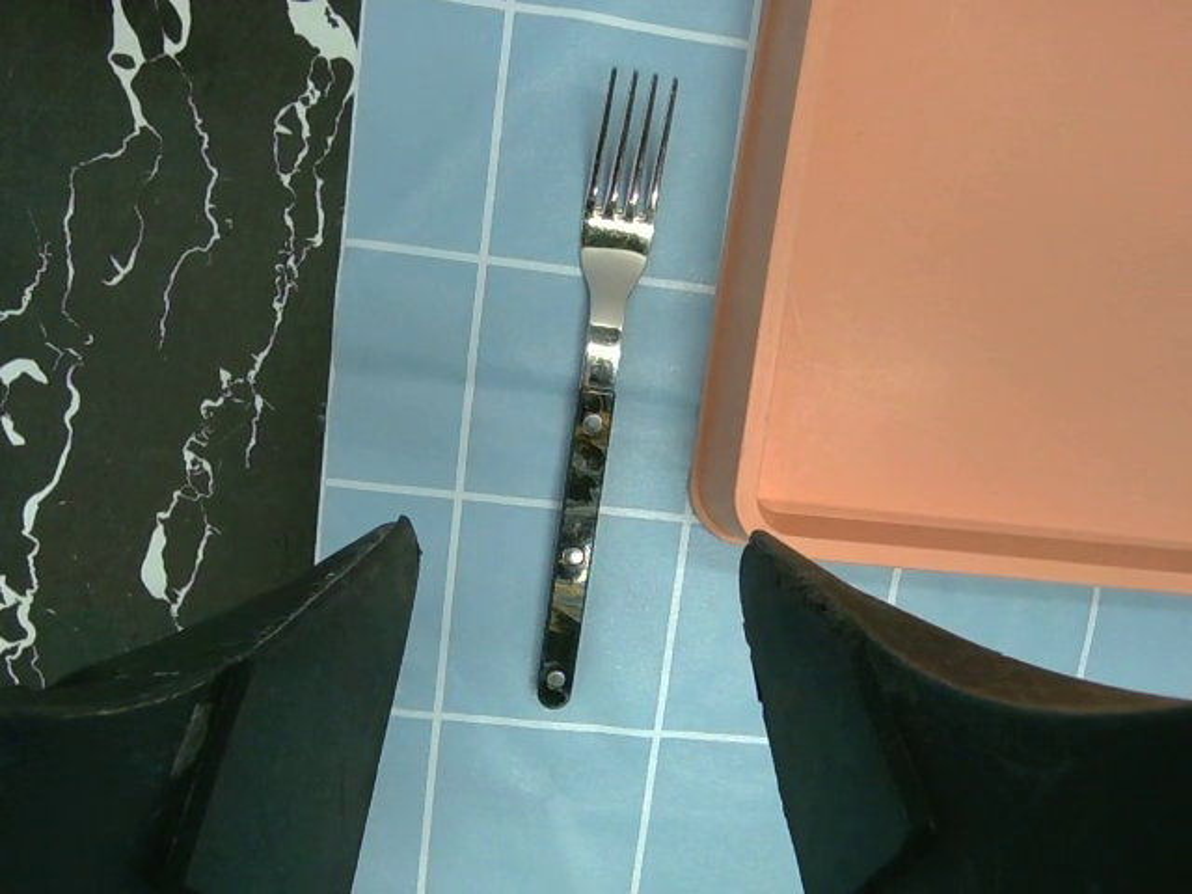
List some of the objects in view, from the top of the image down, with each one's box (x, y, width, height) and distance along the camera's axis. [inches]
1. orange plastic tray: [693, 0, 499, 592], 9.7 in
2. fork with dark handle: [538, 69, 140, 639], 9.6 in

